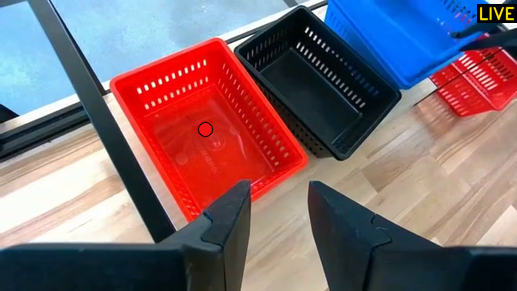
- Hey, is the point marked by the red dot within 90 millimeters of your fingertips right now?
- nope
